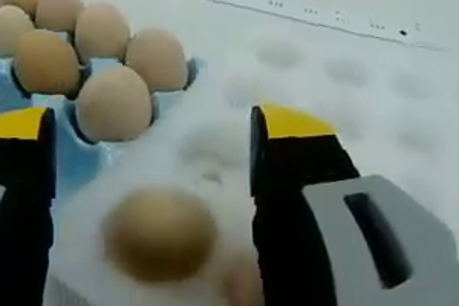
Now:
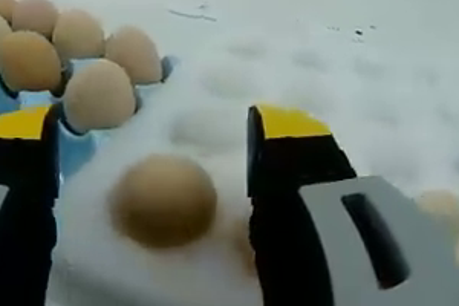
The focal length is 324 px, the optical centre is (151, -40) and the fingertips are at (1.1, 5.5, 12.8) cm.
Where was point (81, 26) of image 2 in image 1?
[105, 23]
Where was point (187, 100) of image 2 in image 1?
[208, 112]
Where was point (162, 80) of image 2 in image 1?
[186, 86]
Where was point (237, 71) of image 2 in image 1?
[267, 77]
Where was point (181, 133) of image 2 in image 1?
[198, 149]
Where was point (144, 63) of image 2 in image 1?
[167, 67]
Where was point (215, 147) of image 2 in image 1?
[229, 164]
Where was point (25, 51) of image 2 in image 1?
[41, 51]
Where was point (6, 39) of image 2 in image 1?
[24, 36]
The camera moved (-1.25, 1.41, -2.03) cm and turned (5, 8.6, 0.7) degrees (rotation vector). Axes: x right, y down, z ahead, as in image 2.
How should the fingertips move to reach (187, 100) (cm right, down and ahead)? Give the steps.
Match in image 1: (208, 112)
Lens distortion: too large to triangulate
Depth ~ 17.5 cm
Right of the camera ~ 2.1 cm
Down from the camera ~ 8.1 cm
Offset = (right, down, depth) - fingertips = (2.1, 8.1, 17.5) - (1.1, 5.5, 12.8) = (1.0, 2.6, 4.7) cm
Between the fingers? no
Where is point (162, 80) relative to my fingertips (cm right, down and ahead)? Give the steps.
Match in image 1: (186, 86)
Lens distortion: small
Without the rotation = (186, 86) rotated by (-5, -8.6, -0.7) degrees = (139, 119)
Disparity in y = 119 - 80 = 39 px
Pixels from centre = 119 - (-40) = 159 px
Depth = (focal length * move down - pixels from centre * move ahead) / disparity = (324 * 1.41 - 159 * (-2.03)) / 39 = (456.84 - (-322.77)) / 39 = 779.61 / 39 = 20.0 cm
Right of the camera ~ 0.7 cm
Down from the camera ~ 7.8 cm
Offset = (right, down, depth) - fingertips = (0.7, 7.8, 20.0) - (1.1, 5.5, 12.8) = (-0.4, 2.3, 7.2) cm
Between the fingers? no
